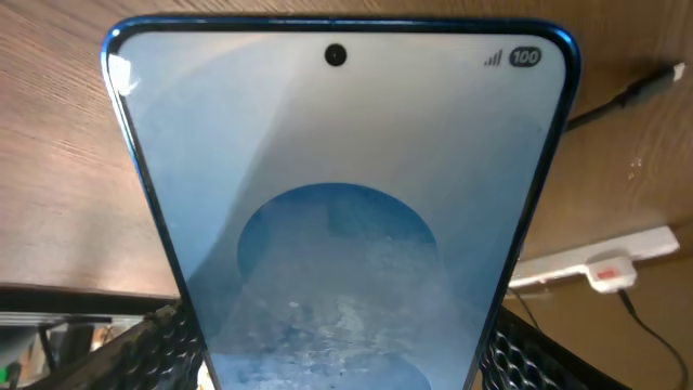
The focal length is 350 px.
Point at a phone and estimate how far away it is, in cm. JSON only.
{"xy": [342, 140], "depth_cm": 6.3}
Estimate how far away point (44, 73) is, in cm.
12.0
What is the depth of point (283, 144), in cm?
6.4
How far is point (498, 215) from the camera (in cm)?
7.0
